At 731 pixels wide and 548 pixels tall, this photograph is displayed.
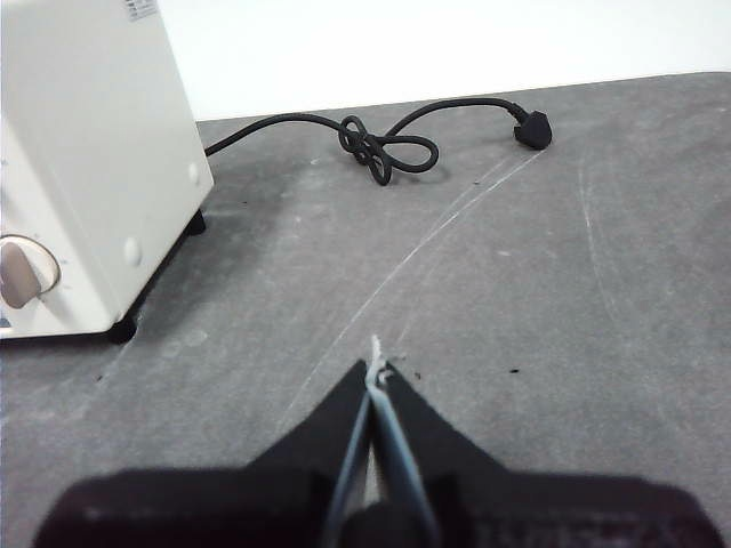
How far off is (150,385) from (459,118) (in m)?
0.48

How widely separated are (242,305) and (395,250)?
122 mm

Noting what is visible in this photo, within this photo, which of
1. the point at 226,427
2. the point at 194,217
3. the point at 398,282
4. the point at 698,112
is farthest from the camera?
the point at 698,112

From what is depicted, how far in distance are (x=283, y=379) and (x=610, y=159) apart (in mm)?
377

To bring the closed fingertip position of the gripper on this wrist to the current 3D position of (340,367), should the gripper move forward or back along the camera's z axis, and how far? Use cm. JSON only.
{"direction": "forward", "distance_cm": 16.6}

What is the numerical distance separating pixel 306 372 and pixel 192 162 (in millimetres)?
222

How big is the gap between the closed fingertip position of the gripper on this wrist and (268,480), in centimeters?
7.8

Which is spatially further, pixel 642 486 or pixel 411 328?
pixel 411 328

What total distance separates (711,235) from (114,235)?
0.40 meters

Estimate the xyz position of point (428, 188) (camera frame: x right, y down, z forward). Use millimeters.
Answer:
(51, -79, 484)

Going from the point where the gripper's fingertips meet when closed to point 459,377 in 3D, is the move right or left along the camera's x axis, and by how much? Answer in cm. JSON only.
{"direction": "right", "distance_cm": 4.7}

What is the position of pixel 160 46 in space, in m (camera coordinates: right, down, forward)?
(-0.157, -0.166, 0.380)

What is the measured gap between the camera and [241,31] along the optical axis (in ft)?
2.22

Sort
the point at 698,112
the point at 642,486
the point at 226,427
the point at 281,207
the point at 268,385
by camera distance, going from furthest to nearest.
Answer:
1. the point at 698,112
2. the point at 281,207
3. the point at 268,385
4. the point at 226,427
5. the point at 642,486

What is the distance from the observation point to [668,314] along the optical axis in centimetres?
30.6

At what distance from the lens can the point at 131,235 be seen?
0.33 meters

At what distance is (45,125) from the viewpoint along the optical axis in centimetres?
25.7

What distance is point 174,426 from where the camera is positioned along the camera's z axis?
0.908ft

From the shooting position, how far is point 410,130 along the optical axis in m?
0.62

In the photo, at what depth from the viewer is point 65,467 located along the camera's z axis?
26.2 centimetres

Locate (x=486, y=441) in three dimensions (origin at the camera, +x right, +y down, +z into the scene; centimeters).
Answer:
(5.3, 8.1, 24.8)

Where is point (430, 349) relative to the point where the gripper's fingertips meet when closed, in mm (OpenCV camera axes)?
(33, 20, 170)

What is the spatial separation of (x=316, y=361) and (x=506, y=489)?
0.842 ft

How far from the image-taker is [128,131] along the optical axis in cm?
33.0

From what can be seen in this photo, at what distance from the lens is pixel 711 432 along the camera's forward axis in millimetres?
238

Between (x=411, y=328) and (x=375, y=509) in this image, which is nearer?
(x=375, y=509)
